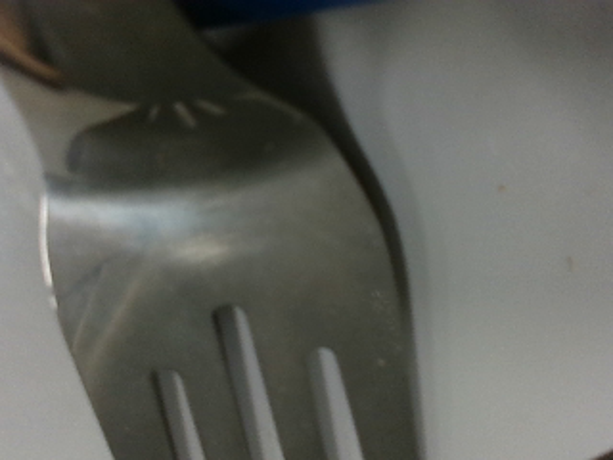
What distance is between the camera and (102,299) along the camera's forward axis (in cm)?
7.5

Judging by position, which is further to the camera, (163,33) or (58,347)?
(58,347)

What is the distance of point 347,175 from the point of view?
0.226ft

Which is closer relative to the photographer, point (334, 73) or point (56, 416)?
point (334, 73)

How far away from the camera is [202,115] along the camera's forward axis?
0.066 m

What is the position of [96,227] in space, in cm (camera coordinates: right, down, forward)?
(-2.6, 0.0, 7.1)

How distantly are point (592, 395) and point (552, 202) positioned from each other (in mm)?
29

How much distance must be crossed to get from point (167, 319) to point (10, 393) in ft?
0.091

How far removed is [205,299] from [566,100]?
0.049 metres

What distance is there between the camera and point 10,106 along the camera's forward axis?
2.69 inches

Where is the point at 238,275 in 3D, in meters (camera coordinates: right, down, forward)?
(-0.010, 0.006, 0.073)

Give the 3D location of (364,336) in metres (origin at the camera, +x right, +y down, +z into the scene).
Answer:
(0.006, 0.014, 0.077)

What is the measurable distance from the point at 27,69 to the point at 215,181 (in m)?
0.023

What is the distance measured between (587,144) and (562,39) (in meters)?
0.012

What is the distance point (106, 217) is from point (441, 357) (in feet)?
0.153

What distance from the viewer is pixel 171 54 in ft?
0.205

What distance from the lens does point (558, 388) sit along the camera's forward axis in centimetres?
7.9

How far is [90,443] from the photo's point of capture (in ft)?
0.281

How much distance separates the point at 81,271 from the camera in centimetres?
7.3

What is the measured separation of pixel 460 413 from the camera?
8.2cm
